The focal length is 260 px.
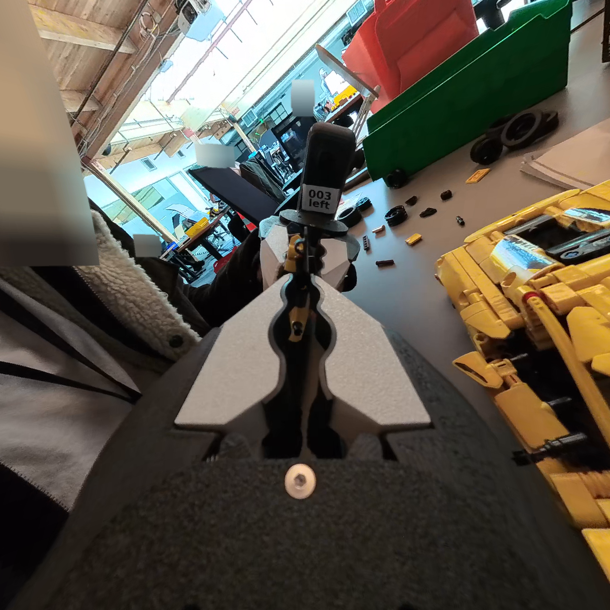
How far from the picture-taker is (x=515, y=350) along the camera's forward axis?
0.465 feet

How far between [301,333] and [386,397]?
0.316ft

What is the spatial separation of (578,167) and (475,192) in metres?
0.094

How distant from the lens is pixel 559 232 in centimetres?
15.6

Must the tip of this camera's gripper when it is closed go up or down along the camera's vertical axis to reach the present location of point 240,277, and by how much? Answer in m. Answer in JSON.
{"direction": "up", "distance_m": 0.023}

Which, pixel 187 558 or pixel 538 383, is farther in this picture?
pixel 538 383

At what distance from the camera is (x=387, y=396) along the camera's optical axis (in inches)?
2.77

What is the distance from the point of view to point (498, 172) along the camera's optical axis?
0.320m

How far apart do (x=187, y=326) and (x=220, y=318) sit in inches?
3.94

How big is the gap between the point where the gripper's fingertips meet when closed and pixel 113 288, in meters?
0.214

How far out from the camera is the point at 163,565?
4.0 cm

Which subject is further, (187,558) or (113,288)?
(113,288)

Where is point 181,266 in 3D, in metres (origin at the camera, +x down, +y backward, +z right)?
(-0.646, -4.321, -2.079)

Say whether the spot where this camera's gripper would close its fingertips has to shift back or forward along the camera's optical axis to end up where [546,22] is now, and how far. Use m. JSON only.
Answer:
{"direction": "forward", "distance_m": 0.169}

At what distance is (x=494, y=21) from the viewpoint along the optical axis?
918 millimetres

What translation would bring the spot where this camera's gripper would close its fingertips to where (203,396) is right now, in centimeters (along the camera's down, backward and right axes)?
(4.0, 8.2, -2.7)

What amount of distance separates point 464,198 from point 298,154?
127.36 inches

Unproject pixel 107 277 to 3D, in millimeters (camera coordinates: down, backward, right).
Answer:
(-27, -252, -194)

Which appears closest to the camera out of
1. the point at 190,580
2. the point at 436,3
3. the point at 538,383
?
the point at 190,580

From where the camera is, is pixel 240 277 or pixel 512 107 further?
pixel 512 107

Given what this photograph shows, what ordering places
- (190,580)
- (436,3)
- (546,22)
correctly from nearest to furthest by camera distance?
(190,580)
(546,22)
(436,3)

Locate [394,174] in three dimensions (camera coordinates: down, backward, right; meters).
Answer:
(-0.236, -0.461, 0.161)

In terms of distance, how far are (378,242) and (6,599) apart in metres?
0.447

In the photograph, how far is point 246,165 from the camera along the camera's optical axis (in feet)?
8.782

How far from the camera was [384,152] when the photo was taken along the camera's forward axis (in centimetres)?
45.5

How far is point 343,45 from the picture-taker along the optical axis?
14.755 ft

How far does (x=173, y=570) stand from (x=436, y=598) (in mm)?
39
